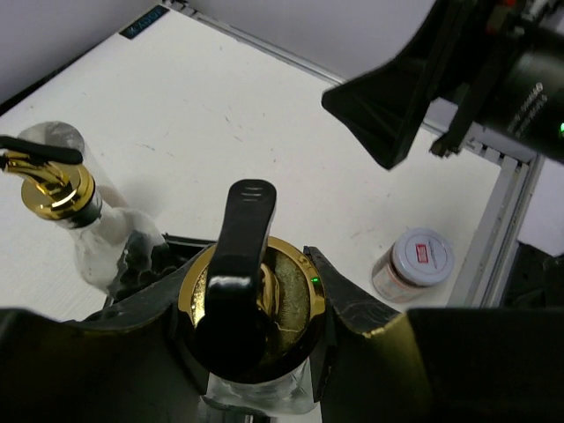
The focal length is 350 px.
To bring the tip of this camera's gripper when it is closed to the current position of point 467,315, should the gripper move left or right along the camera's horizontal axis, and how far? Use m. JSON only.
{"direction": "right", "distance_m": 0.024}

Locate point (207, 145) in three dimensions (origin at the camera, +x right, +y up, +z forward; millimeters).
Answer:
(-103, 105, 528)

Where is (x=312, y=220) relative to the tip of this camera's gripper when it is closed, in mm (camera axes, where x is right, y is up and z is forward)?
(57, 9, 330)

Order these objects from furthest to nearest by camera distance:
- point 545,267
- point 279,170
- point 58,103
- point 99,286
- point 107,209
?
point 58,103, point 279,170, point 545,267, point 99,286, point 107,209

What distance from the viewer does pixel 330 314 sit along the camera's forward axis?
0.081m

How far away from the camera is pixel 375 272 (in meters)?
0.432

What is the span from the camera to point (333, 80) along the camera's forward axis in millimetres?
631

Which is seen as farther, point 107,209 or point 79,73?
point 79,73

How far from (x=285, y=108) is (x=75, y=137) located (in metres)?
0.328

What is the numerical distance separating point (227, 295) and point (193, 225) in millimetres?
403

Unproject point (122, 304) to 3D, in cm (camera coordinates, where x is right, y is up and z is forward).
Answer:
(-3.7, -2.2, 8.3)

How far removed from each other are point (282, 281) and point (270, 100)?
0.523 m

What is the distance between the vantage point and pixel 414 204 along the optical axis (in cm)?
49.8

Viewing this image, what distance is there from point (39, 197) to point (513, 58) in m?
0.250

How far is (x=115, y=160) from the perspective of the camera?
1.667 ft

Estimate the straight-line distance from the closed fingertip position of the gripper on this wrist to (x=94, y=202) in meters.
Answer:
0.111

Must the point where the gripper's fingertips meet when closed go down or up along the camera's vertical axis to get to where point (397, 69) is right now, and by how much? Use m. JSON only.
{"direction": "up", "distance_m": 0.097}

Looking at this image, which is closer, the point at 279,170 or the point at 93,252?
the point at 93,252

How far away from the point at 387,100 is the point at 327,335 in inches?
6.70

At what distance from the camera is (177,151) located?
52.1cm

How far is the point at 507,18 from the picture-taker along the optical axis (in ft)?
0.506

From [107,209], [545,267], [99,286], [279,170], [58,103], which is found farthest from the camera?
[58,103]

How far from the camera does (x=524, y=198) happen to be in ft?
1.672

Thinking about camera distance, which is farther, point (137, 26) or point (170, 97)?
point (137, 26)

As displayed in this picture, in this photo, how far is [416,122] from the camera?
0.194 metres

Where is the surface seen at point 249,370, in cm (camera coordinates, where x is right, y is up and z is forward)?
(-0.6, -3.9, 8.6)

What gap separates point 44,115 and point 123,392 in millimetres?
614
